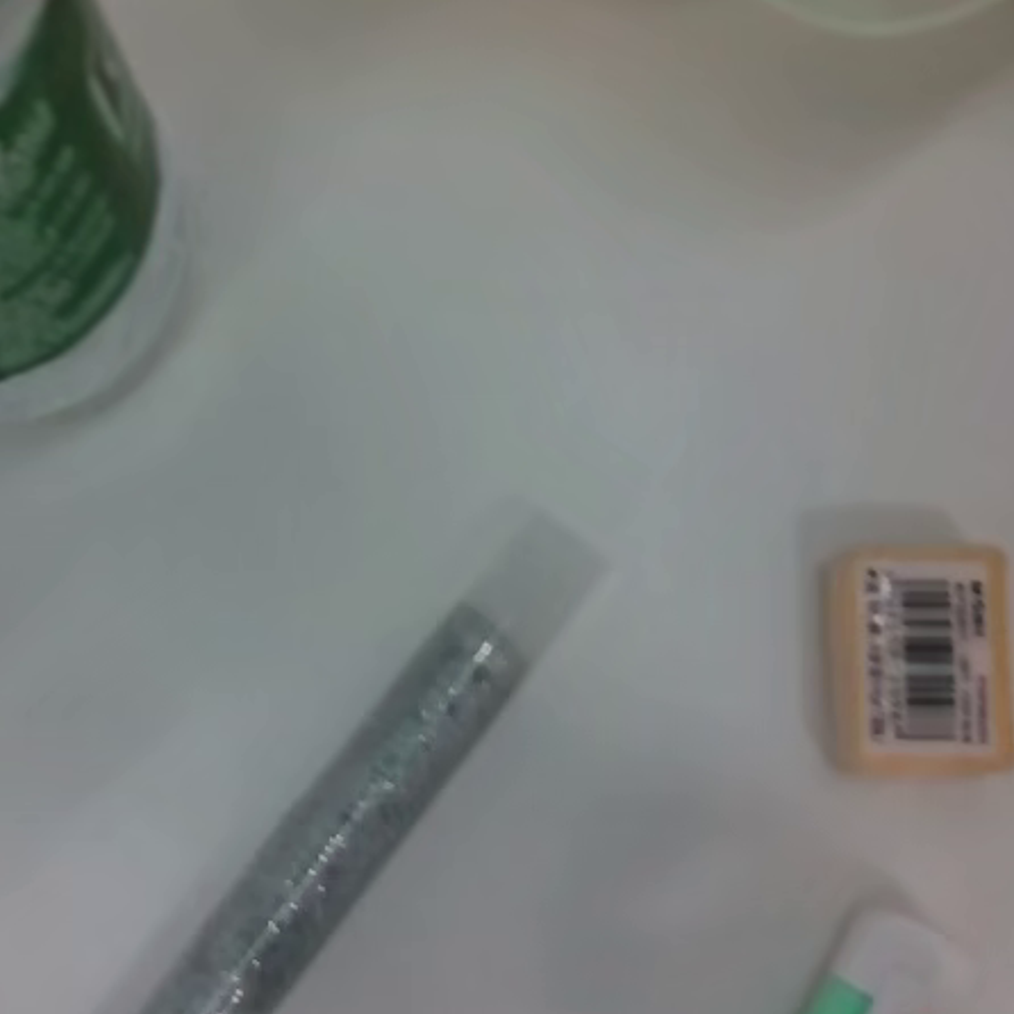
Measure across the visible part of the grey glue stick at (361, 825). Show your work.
True size ~ 1.5 cm
Edge pixels: (311, 787), (394, 850)
Apparent size = sqrt((394 - 311)**2 + (850 - 787)**2) = 104 px
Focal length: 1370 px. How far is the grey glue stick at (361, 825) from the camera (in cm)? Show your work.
Depth = focal length * true size / apparent size = 1370 * 1.5 / 104 = 19.8 cm
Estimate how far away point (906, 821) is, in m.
0.196
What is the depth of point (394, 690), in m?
0.197
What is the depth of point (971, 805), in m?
0.196
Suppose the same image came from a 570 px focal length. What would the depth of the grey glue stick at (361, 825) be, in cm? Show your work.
Depth = focal length * true size / apparent size = 570 * 1.5 / 104 = 8.2 cm
